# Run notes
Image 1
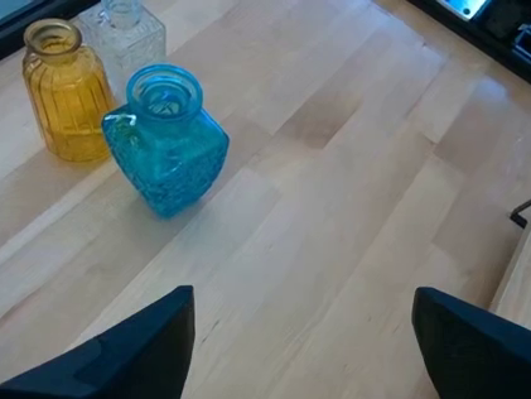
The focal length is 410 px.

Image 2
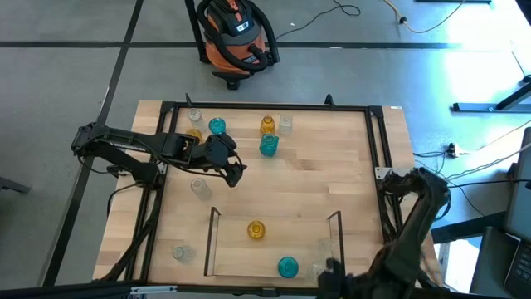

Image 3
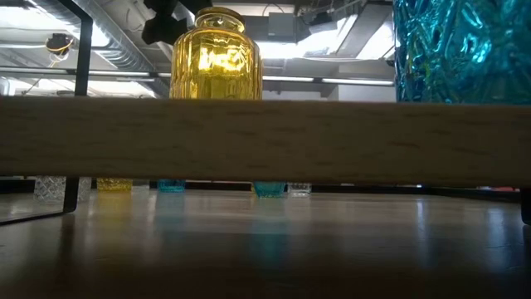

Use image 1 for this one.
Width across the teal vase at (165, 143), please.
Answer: approx. 7.6 cm
